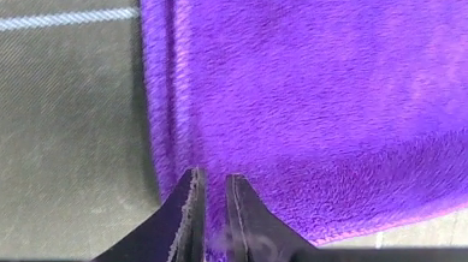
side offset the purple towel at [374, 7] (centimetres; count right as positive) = 6
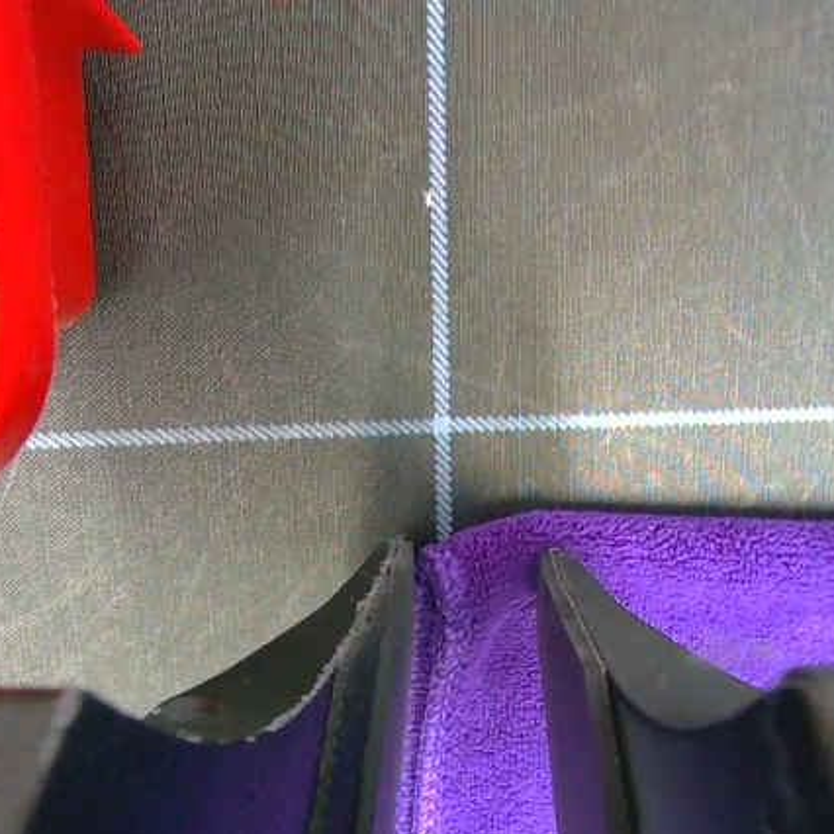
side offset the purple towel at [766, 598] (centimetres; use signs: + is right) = 6
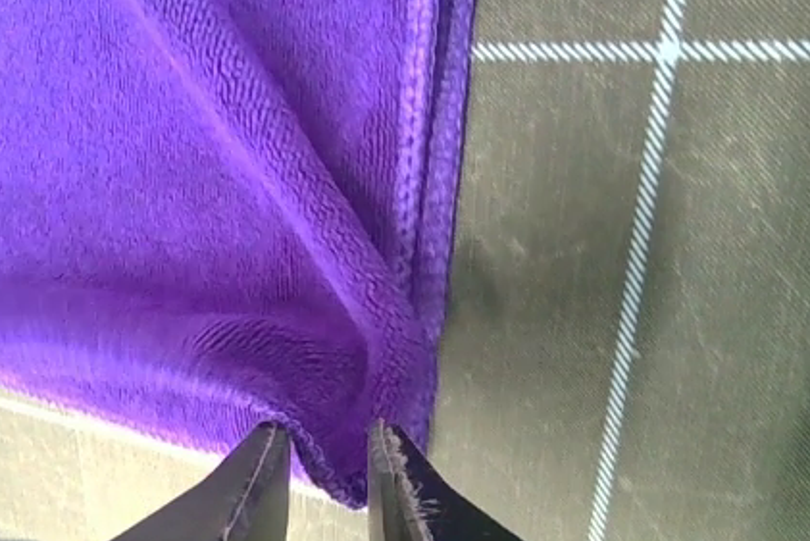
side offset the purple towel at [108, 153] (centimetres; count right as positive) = -6
